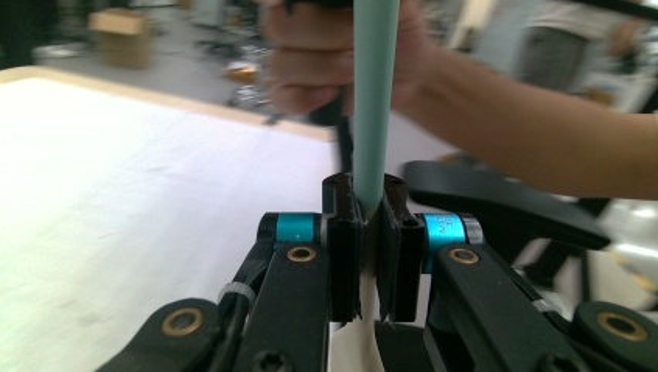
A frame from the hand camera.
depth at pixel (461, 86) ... 9.6 in
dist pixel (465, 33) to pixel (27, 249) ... 167.0 in
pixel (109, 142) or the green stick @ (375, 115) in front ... The green stick @ (375, 115)
